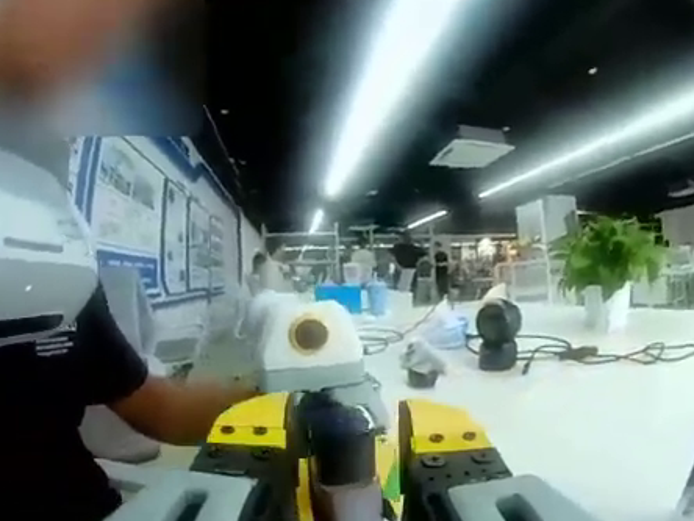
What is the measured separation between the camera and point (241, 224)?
210.84 inches

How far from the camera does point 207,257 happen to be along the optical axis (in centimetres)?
369.9

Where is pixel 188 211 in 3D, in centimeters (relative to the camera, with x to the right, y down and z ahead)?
(-160.5, -46.6, 304.3)

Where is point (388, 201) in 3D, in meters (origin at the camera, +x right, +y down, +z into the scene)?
(0.674, -0.964, 5.295)

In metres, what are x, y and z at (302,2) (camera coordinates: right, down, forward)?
(-0.312, -1.673, 1.663)

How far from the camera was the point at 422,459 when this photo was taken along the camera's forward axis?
70 mm

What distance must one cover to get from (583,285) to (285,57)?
2.541 m

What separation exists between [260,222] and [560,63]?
4996 mm

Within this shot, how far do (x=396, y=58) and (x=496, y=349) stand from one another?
86.80 inches

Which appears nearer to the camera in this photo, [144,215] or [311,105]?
[144,215]

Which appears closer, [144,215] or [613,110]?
[144,215]

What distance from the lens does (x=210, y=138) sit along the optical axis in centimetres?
341.1

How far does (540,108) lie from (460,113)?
0.923 m

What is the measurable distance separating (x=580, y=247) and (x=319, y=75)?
8.286 feet

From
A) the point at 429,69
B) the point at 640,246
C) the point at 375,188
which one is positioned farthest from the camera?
the point at 375,188

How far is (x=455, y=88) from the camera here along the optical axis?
107.19 inches

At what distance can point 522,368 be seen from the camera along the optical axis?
1.824ft

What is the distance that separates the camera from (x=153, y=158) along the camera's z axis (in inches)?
84.93

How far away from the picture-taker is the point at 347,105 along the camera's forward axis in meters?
2.997

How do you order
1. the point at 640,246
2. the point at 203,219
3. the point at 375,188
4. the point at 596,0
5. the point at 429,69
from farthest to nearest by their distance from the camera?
the point at 375,188
the point at 203,219
the point at 429,69
the point at 596,0
the point at 640,246

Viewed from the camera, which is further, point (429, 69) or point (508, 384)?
point (429, 69)

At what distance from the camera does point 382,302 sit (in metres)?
1.482

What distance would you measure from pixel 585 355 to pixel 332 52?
2.549m
